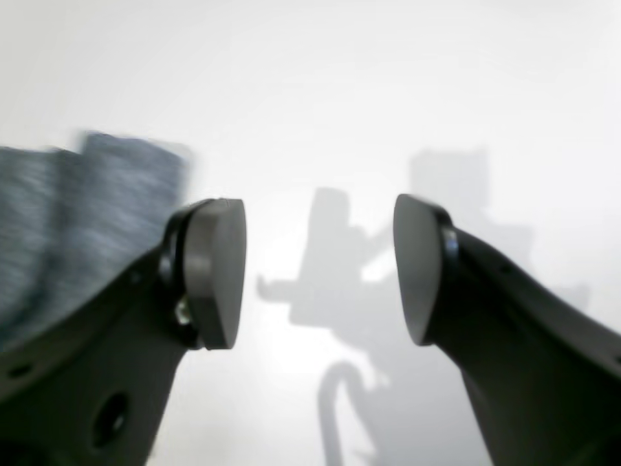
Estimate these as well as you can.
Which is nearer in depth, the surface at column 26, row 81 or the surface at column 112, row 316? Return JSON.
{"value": "surface at column 112, row 316"}
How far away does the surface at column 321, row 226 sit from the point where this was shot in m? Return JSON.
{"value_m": 0.219}
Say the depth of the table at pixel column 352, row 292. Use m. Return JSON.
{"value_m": 0.214}
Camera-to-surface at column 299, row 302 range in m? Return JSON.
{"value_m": 0.218}
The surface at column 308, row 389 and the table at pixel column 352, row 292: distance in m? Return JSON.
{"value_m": 0.065}
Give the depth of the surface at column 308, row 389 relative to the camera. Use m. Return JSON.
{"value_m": 0.215}
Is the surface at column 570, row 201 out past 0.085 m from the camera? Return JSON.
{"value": true}
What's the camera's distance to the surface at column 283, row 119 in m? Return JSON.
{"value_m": 0.229}
